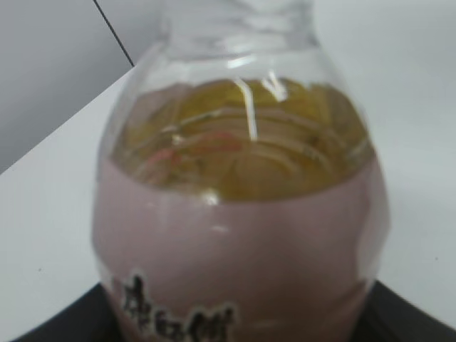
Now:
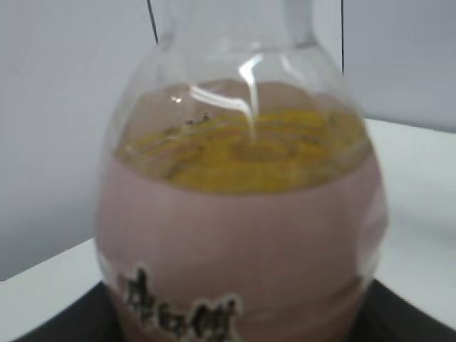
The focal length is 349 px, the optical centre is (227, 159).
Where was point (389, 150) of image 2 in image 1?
out of view
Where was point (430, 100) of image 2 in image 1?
out of view
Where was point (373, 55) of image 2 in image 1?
out of view
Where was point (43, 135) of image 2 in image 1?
out of view
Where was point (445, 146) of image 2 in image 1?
out of view
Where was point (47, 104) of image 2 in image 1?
out of view
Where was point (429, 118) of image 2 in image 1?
out of view
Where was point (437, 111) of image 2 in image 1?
out of view
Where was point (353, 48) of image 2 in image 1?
out of view
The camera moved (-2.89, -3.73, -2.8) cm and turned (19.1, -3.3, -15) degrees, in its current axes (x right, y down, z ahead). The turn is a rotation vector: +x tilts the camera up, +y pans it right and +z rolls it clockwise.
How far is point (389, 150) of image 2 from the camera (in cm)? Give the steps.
Match in image 1: out of view, so can't triangulate
Estimated depth ~ 59.8 cm
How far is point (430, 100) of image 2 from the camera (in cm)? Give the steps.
Match in image 1: out of view, so can't triangulate
Estimated depth ~ 65.5 cm
